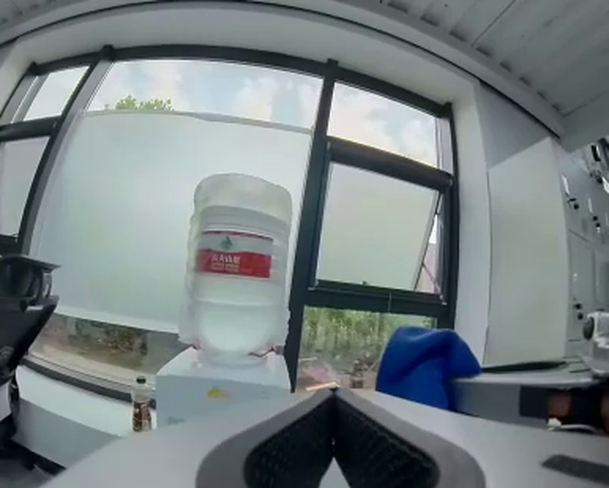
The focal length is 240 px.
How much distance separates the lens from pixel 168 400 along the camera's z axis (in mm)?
423

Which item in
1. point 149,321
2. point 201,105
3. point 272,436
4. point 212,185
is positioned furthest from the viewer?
point 201,105

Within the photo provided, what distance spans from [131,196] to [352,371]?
1.651 m

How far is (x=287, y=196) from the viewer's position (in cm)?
65.4

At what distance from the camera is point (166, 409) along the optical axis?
1.370 feet

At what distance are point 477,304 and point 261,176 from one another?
1383 millimetres

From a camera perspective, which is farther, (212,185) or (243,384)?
(212,185)

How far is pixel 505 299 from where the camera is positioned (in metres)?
0.891

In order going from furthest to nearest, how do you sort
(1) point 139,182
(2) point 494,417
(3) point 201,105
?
(3) point 201,105 > (1) point 139,182 > (2) point 494,417

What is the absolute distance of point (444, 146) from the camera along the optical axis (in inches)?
60.39

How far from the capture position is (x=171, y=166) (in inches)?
50.38

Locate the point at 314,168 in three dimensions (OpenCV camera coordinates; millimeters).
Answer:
(51, -410, 1275)

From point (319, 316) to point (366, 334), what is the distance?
1.057ft

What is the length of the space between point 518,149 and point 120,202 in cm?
255.4

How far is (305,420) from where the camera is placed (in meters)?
0.076

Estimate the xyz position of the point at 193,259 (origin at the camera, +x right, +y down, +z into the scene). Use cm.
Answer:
(-27.6, 3.5, 57.3)

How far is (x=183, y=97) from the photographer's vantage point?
138.3 centimetres

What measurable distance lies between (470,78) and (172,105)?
203.5 cm

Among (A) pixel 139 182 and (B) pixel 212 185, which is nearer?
(B) pixel 212 185

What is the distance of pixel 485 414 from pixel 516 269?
1160mm

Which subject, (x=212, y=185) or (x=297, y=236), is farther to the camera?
(x=297, y=236)

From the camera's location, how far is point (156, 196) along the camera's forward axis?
48.73 inches

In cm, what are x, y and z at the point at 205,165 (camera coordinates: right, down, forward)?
(-55.6, -44.8, 130.4)
